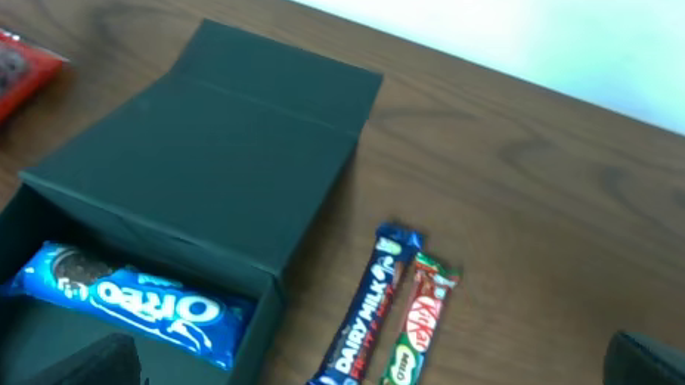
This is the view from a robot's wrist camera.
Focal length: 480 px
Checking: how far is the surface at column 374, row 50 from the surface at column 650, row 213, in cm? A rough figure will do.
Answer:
31 cm.
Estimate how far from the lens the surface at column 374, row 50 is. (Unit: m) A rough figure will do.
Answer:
0.50 m.
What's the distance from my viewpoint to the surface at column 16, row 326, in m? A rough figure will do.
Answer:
0.38 m.
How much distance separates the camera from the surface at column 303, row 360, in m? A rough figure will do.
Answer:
0.37 m.
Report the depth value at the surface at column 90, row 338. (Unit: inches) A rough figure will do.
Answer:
15 in.
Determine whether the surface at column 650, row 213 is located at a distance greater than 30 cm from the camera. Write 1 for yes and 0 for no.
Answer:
1
